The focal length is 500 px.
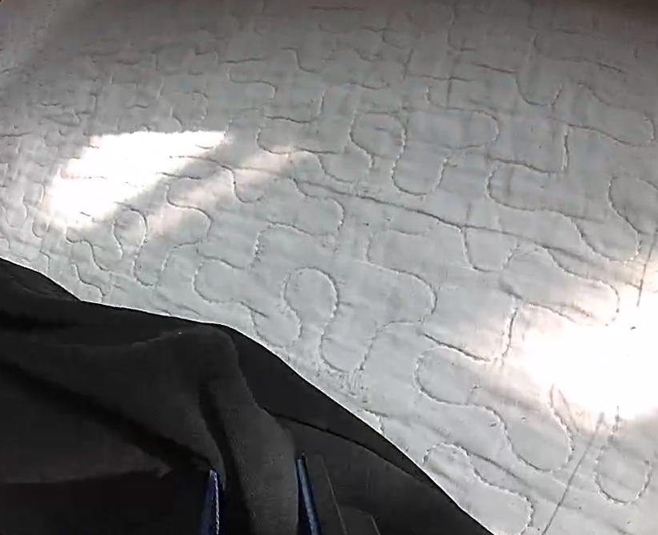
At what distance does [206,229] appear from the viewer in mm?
197

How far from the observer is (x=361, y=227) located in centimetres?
17.2

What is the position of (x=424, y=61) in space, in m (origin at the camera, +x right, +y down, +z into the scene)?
(0.041, -0.084, 0.186)

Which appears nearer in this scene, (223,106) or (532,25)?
(532,25)

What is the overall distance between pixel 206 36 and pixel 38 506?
241mm

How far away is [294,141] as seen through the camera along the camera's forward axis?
196 mm

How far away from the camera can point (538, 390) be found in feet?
0.439

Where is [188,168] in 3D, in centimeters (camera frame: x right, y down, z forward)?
(-6.1, -4.5, 21.2)

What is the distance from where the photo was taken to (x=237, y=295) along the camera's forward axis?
0.182 m

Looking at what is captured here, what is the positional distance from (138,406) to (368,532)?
9.2cm

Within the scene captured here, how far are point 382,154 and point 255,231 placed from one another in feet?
0.185

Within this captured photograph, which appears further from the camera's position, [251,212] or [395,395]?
[251,212]

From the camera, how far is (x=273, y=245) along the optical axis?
0.602 feet

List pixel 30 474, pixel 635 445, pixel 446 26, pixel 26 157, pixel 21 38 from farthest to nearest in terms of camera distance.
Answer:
1. pixel 21 38
2. pixel 26 157
3. pixel 446 26
4. pixel 30 474
5. pixel 635 445

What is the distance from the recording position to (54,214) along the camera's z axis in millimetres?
243

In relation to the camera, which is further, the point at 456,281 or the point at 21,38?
the point at 21,38

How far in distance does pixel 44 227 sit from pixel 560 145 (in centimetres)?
25.4

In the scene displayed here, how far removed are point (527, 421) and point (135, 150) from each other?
21.2 centimetres

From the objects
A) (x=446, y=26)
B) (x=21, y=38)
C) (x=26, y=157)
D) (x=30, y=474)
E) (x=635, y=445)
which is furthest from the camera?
(x=21, y=38)

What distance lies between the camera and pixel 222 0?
0.819ft

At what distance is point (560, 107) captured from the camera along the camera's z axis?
6.27 inches

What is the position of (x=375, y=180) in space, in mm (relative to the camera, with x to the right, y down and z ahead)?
(17, -32, 177)

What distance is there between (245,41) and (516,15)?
13.0 centimetres
